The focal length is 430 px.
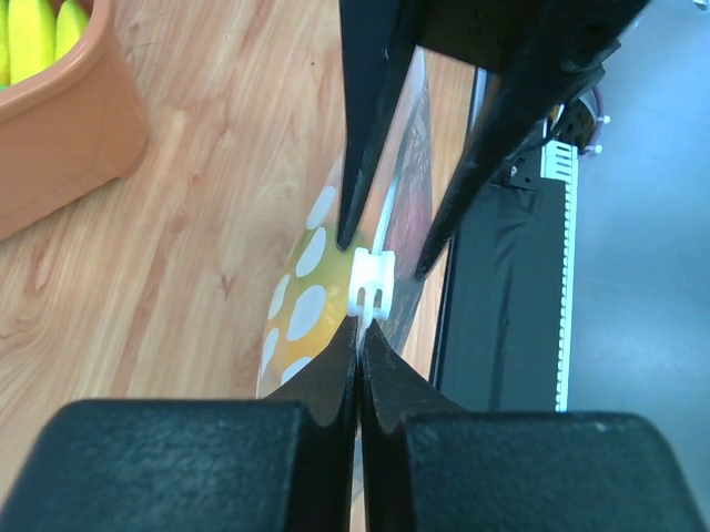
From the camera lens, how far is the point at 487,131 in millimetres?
107

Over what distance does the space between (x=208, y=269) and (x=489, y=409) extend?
0.291 meters

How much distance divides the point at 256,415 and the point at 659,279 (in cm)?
54.7

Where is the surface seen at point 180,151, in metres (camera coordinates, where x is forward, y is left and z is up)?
(0.420, 0.178, 0.115)

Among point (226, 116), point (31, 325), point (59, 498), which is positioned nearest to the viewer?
point (59, 498)

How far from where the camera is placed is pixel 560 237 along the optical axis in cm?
46.0

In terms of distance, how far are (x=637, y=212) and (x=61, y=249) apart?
1.935ft

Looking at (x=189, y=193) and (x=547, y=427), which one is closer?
(x=547, y=427)

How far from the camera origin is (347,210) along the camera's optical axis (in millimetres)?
139

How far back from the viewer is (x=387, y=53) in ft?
0.341

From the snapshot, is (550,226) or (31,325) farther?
(550,226)

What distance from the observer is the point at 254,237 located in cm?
41.1

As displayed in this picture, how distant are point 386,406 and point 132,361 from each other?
357 mm

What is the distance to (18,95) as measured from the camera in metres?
0.238

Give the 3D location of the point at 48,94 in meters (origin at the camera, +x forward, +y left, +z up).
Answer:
(0.249, 0.183, 0.102)

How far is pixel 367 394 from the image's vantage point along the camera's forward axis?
0.280ft

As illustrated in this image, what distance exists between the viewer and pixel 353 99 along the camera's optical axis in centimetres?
11.2
